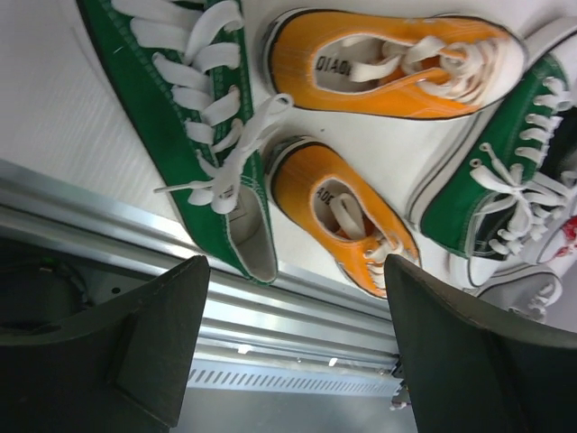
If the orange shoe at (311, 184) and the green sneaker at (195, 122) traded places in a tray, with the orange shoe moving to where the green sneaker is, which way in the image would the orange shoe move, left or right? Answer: Left
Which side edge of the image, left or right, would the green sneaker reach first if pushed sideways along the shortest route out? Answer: Left
